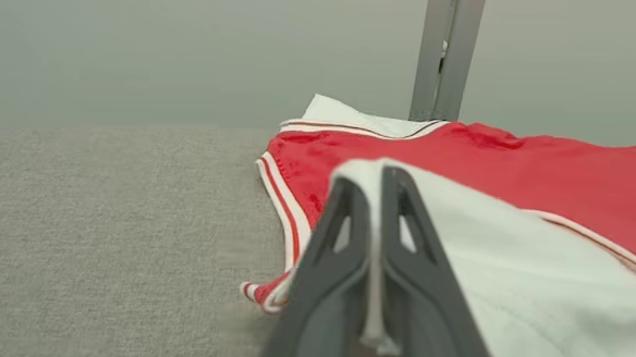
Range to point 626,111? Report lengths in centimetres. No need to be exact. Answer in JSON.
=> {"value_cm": 78}
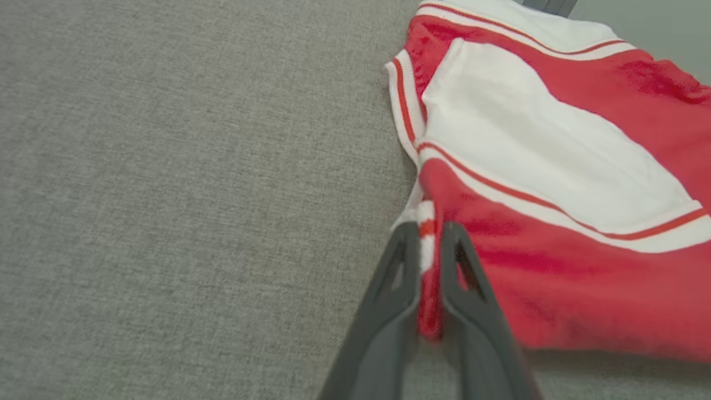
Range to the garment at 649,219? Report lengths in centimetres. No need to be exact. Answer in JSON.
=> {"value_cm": 18}
